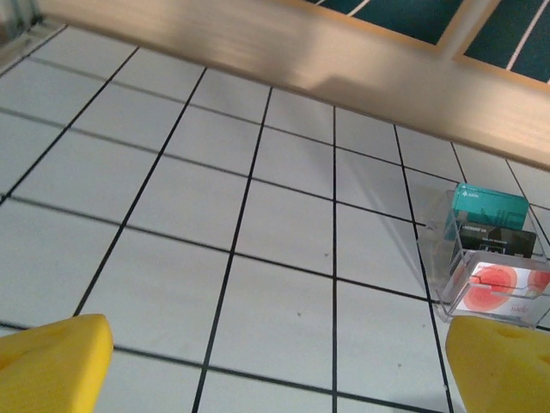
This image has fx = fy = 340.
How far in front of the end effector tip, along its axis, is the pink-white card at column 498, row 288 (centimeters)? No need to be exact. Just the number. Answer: 18
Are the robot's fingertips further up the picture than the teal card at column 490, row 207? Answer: no
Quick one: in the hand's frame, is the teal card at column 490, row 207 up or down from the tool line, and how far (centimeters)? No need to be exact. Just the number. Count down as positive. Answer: 8
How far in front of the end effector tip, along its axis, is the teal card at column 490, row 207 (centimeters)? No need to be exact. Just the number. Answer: 24
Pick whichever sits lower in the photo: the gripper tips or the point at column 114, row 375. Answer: the point at column 114, row 375
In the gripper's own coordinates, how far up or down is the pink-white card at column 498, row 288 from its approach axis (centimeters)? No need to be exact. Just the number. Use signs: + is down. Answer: 14
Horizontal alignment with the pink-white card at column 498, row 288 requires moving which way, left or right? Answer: right
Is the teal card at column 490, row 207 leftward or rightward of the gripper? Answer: right
